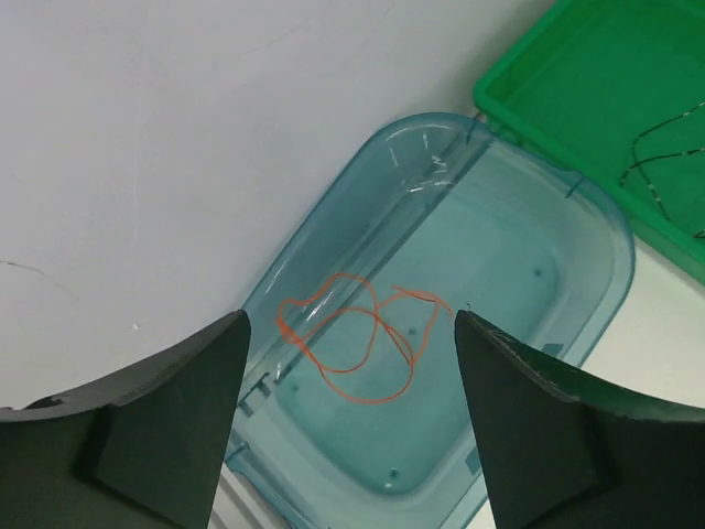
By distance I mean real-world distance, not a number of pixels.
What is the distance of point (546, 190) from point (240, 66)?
1.025 ft

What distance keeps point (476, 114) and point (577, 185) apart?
0.546 feet

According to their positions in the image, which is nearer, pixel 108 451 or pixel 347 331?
pixel 108 451

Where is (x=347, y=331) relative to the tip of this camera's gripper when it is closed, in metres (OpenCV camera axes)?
(0.008, 0.040, 0.304)

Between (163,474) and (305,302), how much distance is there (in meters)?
0.366

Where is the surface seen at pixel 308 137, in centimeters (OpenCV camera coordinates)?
(-2.5, -10.8, 33.5)

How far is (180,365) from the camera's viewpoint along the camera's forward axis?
0.320 ft

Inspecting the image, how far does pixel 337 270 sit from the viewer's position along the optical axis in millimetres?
456

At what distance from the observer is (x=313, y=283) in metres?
0.447

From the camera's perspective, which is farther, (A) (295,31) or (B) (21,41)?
(A) (295,31)

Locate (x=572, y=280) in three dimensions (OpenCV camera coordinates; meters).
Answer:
(0.217, 0.003, 0.396)

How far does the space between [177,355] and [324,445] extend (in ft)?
1.198

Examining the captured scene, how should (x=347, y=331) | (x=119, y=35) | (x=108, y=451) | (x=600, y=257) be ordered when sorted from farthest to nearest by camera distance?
(x=347, y=331) > (x=600, y=257) > (x=119, y=35) > (x=108, y=451)

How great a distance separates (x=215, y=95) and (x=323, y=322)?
0.875ft

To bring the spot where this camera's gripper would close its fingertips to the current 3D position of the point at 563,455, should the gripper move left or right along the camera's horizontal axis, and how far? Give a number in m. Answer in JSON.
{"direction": "right", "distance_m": 0.040}

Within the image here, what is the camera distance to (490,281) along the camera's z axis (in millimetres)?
425

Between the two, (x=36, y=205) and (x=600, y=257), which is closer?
(x=36, y=205)

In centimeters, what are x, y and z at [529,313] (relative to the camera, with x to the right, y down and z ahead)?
(18.0, 3.5, 40.8)

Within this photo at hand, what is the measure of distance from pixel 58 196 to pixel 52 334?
4.25 inches

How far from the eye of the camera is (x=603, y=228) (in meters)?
0.348

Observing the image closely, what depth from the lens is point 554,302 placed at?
0.403 metres

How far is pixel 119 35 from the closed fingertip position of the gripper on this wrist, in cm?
16.1

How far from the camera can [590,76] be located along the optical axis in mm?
440

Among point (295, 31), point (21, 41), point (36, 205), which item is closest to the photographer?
point (21, 41)

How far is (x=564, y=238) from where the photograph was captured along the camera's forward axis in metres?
0.405

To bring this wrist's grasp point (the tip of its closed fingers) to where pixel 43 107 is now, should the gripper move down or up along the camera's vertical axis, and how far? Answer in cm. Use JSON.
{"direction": "up", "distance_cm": 9.1}

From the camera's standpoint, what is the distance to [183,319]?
1.240 feet
